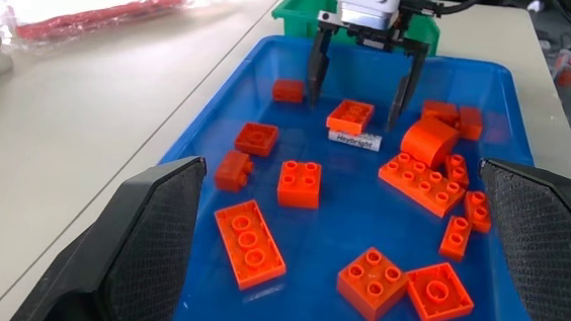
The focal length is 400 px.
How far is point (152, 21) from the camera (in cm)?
57.2
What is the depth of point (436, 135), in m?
0.314
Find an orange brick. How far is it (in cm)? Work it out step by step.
Location: (371, 283)
Opposite edges: (352, 263), (393, 305)
Apparent size = √((393 - 352)² + (305 - 263)²) = 59 px
Physical size ≈ 3.2 cm
Distance from the camera = focal length × physical size / apparent size = 400 × 3.2 / 59 = 21.7 cm
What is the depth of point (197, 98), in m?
0.412
